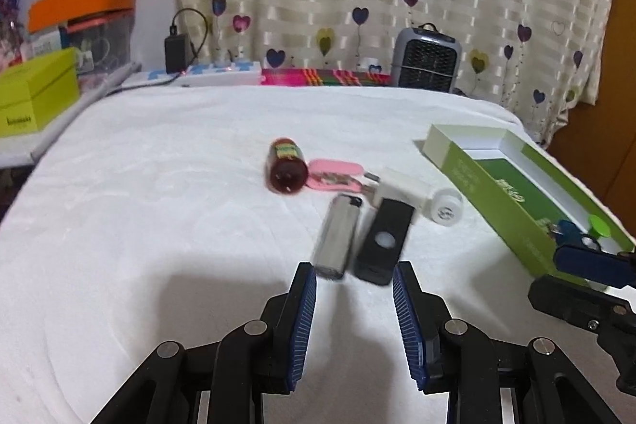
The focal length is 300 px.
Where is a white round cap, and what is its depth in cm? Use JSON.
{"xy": [447, 200], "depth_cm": 22.8}
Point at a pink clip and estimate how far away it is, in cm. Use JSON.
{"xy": [327, 174], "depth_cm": 24.3}
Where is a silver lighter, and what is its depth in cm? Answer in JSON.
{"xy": [332, 250], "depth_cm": 19.0}
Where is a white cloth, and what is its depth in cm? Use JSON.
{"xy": [148, 231], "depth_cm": 17.7}
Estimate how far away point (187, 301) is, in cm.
14.6
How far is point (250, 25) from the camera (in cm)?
59.1
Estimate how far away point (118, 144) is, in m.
0.24
